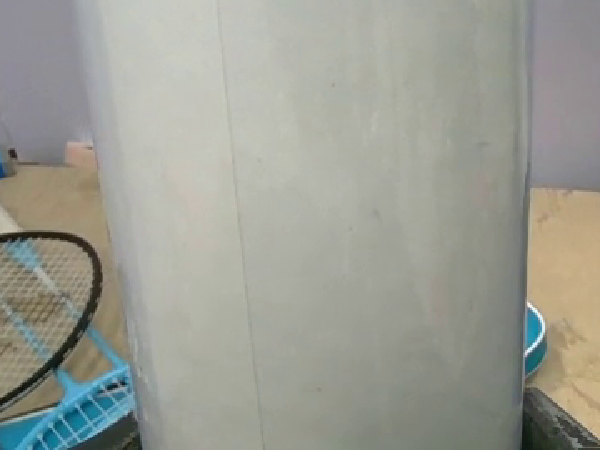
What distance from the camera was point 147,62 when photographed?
7.6cm

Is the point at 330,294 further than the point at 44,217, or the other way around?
the point at 44,217

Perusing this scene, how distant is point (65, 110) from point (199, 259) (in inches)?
33.62

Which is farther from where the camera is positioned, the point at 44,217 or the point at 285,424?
the point at 44,217

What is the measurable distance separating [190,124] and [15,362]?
19.53 inches

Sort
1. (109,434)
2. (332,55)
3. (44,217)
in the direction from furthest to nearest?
(44,217), (109,434), (332,55)

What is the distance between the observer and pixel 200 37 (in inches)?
2.84

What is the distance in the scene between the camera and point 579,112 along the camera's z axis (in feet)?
2.244

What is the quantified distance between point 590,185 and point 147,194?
0.718m

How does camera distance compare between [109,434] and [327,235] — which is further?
[109,434]

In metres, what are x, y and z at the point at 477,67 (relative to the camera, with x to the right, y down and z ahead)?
(0.019, -0.017, 0.076)

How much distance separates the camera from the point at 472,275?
0.081m

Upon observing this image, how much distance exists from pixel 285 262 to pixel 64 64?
2.737 ft

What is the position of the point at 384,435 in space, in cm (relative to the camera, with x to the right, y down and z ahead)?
(1.0, 2.4, 8.1)

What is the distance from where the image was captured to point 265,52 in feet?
0.232

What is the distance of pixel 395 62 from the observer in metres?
0.071

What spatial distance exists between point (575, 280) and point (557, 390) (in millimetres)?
132

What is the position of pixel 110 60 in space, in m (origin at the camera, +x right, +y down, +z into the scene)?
(-0.019, -0.017, 0.080)

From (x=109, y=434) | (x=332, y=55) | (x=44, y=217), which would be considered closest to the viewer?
(x=332, y=55)

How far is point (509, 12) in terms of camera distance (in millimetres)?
77

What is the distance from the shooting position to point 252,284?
0.077m

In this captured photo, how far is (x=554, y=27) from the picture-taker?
0.650 metres
